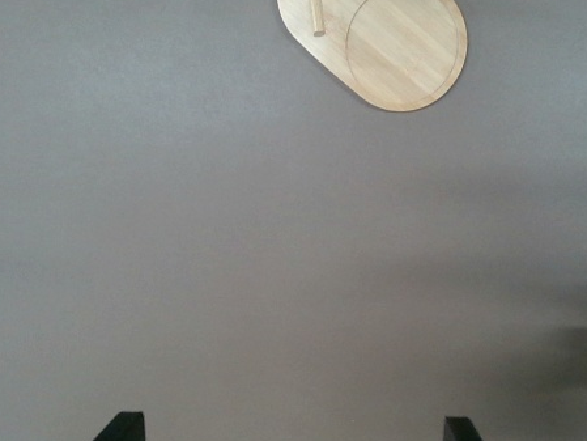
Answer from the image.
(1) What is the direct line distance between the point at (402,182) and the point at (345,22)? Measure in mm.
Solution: ~182 mm.
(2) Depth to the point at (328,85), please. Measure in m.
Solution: ~0.569 m.
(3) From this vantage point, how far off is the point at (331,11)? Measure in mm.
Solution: ~548 mm.
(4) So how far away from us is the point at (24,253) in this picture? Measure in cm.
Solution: ~63.9 cm.
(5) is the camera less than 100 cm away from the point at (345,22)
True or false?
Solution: True.
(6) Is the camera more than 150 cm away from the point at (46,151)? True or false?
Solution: False.
